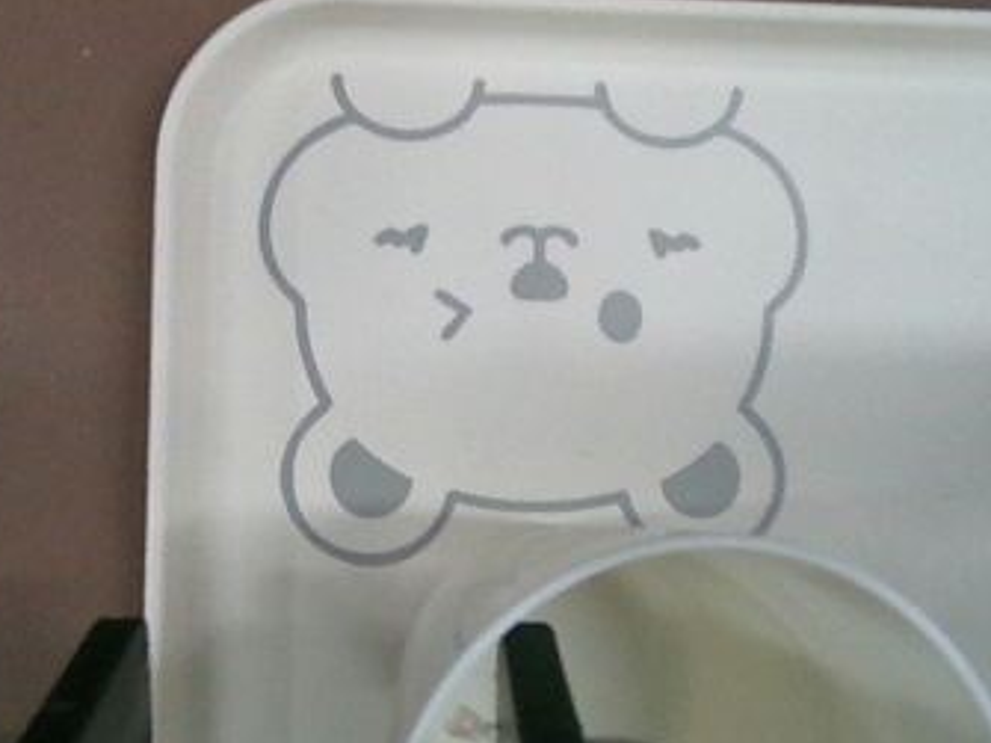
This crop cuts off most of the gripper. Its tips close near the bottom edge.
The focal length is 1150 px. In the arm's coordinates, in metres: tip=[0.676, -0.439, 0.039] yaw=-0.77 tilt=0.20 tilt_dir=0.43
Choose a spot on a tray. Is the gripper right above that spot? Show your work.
Tray: pixel (930, 297)
Spot straight below the gripper: (317, 657)
Gap right in the picture ≈ 0.118 m
Gap up in the picture ≈ 0.063 m
Picture right, in the arm's axes = (cos(yaw), sin(yaw)) = (cos(-0.77), sin(-0.77)) = (0.718, -0.696)
Picture up, in the arm's axes = (-sin(yaw), cos(yaw)) = (0.696, 0.718)
Move = gap right × picture right + gap up × picture up = 0.118 × (0.718, -0.696) + 0.063 × (0.696, 0.718) = (0.129, -0.037) m
Target = tip + move = (0.676, -0.439) + (0.129, -0.037) = (0.805, -0.476) m
Distance to move = √(0.129² + (-0.037)²) = 0.134 m
Lined up (within 0.02 m)? 0.134 ≥ 0.02, so no
